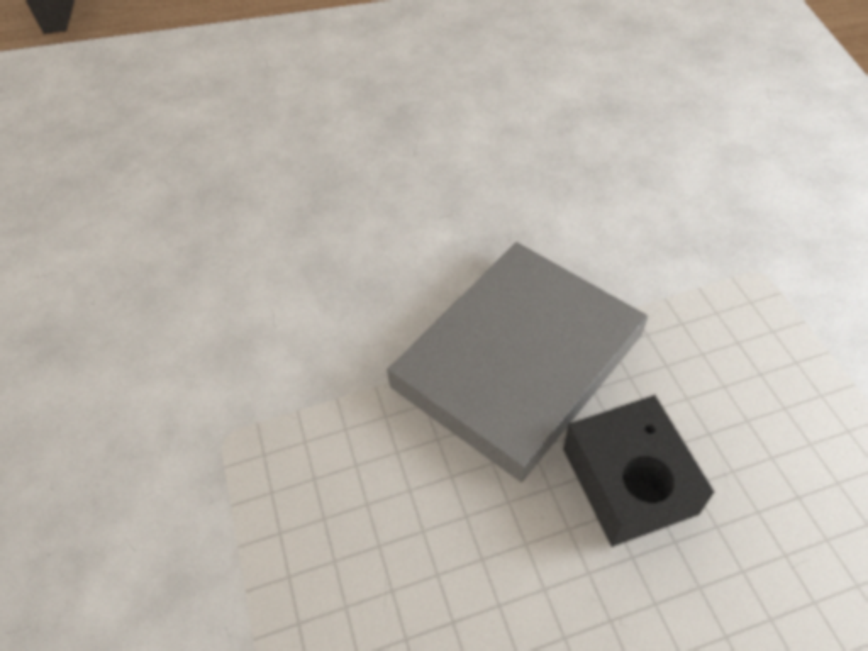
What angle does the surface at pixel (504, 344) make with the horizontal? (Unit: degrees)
0°
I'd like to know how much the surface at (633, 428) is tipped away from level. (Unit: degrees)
0°
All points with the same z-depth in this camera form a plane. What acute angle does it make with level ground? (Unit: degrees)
36°
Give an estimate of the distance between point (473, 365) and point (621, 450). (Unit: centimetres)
13.1 centimeters
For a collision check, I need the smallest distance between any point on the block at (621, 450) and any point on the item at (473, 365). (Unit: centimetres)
0.8 centimeters
